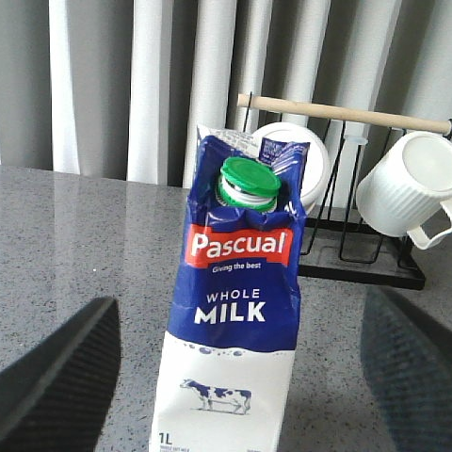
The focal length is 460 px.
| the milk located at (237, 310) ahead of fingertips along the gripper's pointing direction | 99 millimeters |
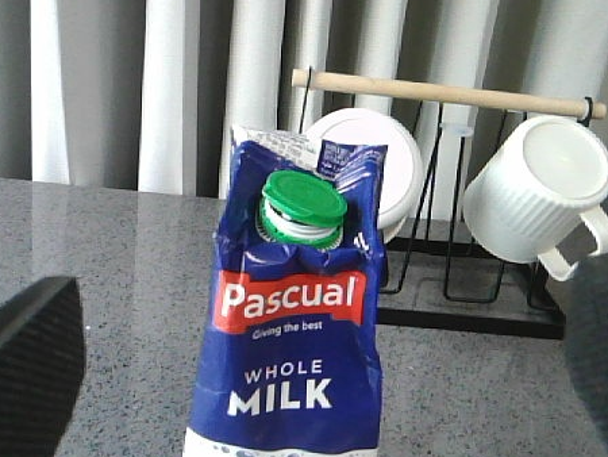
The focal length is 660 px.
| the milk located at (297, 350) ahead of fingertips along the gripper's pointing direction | 91 millimeters |
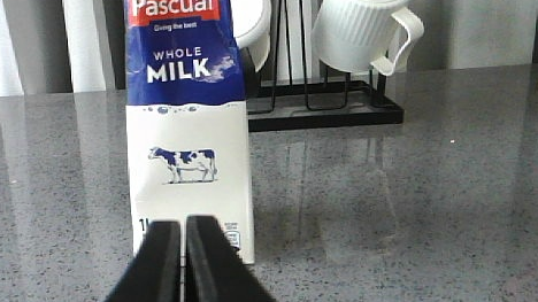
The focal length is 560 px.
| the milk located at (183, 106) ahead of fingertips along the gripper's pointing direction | 196 millimeters |
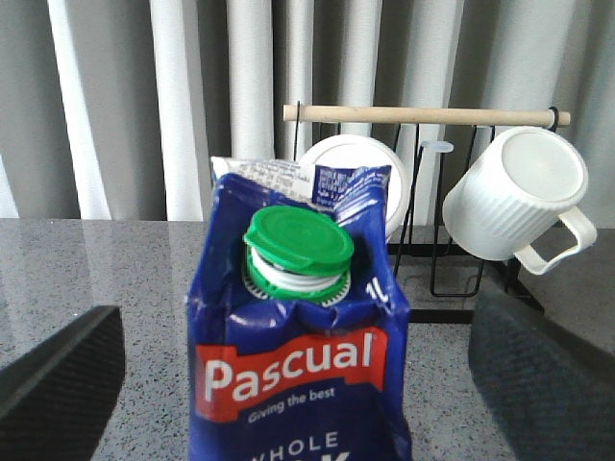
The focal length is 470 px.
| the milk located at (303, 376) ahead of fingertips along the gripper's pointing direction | 7 millimeters |
